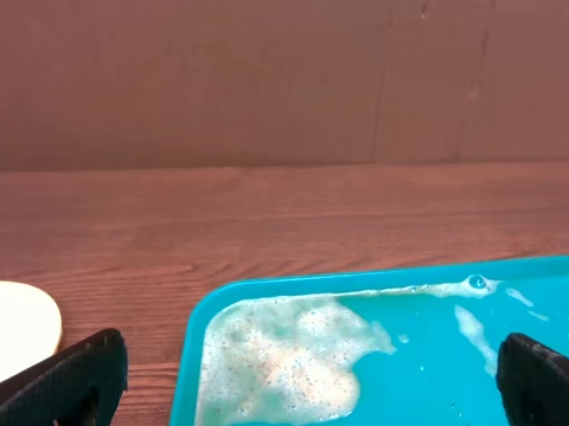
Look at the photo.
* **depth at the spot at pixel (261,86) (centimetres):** 56.2
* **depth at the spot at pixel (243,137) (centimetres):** 60.5
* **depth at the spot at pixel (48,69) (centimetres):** 55.5
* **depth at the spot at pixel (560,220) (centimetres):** 46.0
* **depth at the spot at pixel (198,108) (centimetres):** 58.1
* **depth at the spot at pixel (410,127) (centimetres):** 59.2
